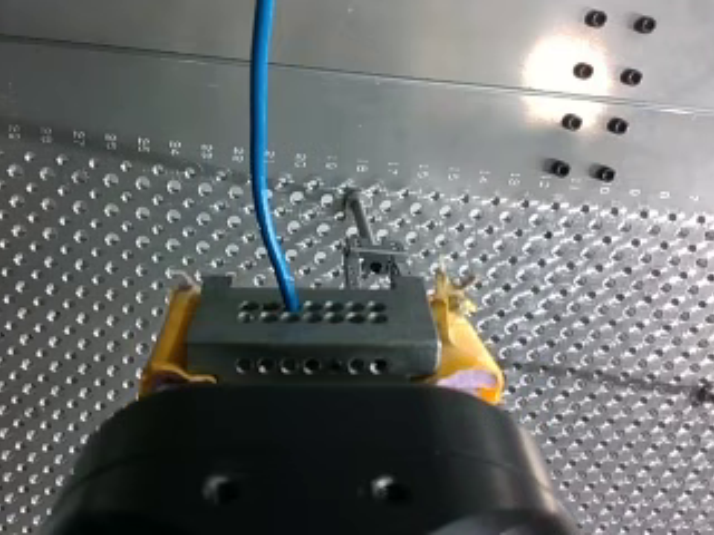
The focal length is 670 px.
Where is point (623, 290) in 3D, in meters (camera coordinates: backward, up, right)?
(-0.505, -0.017, 0.194)

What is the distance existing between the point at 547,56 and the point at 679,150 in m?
0.113

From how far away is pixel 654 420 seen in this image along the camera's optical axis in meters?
0.547

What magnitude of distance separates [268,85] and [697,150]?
29.0 cm

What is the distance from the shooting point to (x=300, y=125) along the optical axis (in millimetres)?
450

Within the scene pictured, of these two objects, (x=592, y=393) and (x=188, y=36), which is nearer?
(x=188, y=36)

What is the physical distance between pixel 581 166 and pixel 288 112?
20.1 centimetres

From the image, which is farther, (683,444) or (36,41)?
(683,444)

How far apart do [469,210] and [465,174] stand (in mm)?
26

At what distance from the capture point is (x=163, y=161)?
0.452m

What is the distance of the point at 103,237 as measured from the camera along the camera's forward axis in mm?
468

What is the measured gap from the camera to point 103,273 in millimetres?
477

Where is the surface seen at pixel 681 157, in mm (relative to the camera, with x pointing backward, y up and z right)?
(-472, 74, 218)

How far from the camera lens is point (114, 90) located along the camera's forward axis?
43.4cm

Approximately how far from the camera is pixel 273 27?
42.6 cm

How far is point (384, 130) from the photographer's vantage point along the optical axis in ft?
1.489
